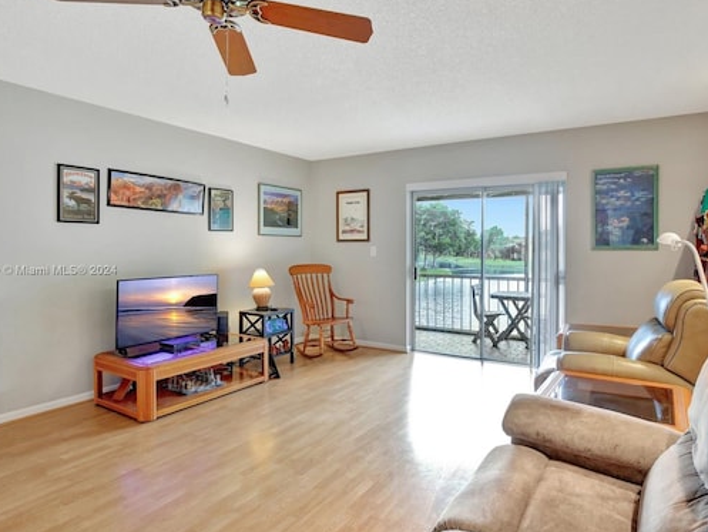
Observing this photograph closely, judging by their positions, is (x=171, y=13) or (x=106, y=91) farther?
(x=106, y=91)

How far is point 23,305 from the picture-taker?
350cm

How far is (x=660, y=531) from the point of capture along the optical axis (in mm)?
1007

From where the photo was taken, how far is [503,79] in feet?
9.81

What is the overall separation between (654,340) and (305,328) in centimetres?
413

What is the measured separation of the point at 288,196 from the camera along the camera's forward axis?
569cm

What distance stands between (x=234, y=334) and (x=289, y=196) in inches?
79.3

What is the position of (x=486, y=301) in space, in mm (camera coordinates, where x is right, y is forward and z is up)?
(1508, 4757, -403)

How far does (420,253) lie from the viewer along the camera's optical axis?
5250mm

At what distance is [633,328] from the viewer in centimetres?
359

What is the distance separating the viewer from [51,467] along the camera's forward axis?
2.69 meters

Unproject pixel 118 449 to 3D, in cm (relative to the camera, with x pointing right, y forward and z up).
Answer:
(-149, 289, -118)

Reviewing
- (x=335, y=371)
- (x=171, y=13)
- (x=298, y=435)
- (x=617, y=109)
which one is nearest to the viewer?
(x=171, y=13)

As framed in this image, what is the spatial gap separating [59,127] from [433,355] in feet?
13.7

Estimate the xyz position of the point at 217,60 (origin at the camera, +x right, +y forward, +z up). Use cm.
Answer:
(-87, 288, 132)

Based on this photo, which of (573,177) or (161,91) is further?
(573,177)

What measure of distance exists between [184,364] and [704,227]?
441 centimetres

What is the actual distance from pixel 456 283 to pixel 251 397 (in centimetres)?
261

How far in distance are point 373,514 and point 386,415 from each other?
1.21 metres

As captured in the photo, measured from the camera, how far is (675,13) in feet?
6.88

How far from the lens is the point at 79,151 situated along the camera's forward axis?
3768 mm

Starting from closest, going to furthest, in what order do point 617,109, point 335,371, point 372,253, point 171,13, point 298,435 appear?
point 171,13 → point 298,435 → point 617,109 → point 335,371 → point 372,253

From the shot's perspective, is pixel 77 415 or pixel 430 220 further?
pixel 430 220
